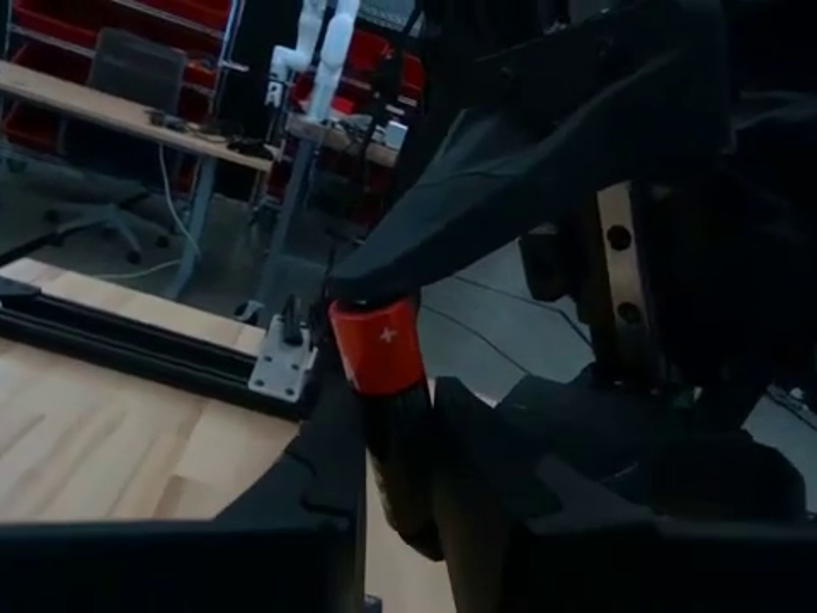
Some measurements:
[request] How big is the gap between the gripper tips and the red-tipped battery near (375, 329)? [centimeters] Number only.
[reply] 2.6
